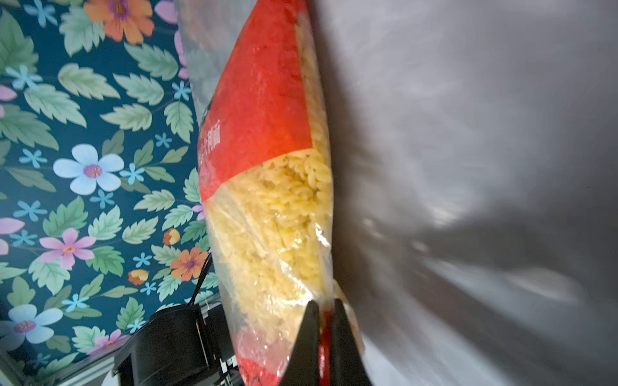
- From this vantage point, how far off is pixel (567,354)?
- Roughly 6.0 centimetres from the viewpoint.
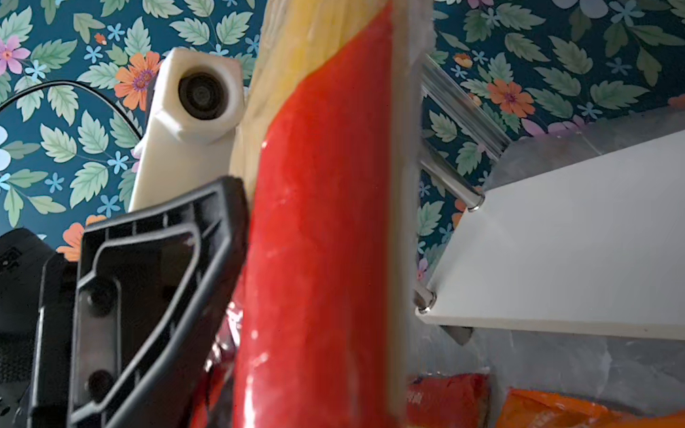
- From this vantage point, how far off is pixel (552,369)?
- Roughly 50.5 centimetres from the viewpoint.
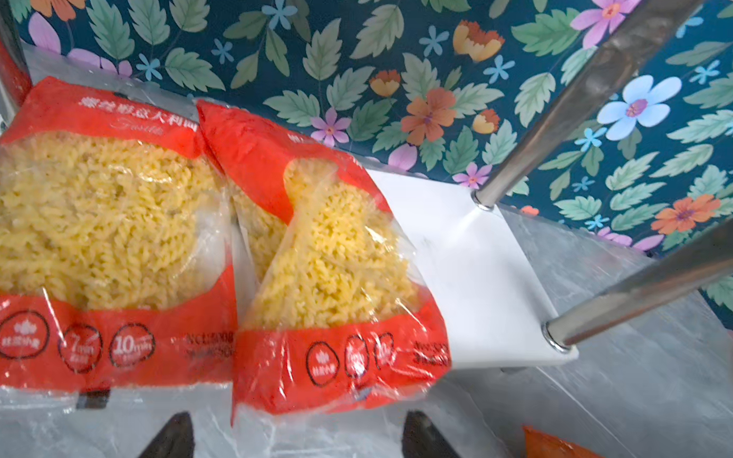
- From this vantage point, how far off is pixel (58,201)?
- Roughly 16.5 centimetres from the viewpoint.
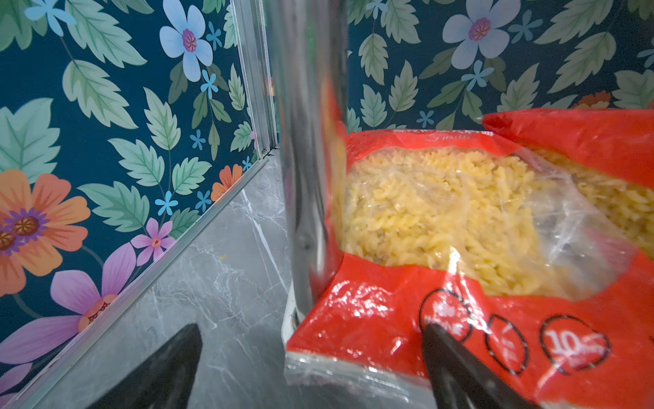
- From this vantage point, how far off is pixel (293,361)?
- Roughly 8.7 centimetres from the viewpoint.
